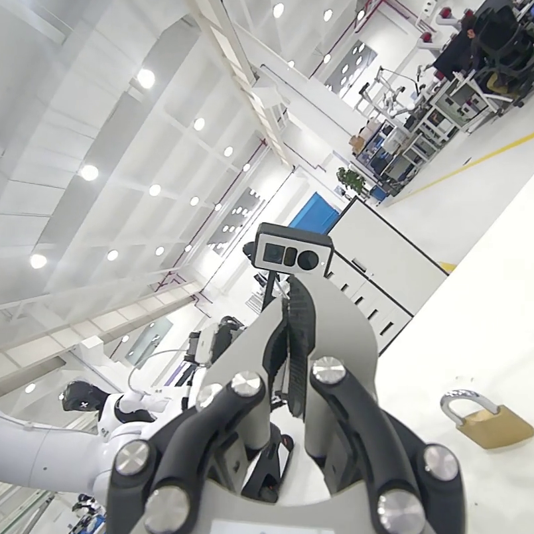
Input: From the image, estimate how long the brass padlock at (492, 427) really is.
Output: Looks like 6.1 cm.
Input: How much distance separates the camera from the brass padlock at (492, 427)?
Output: Estimated at 23.5 cm.
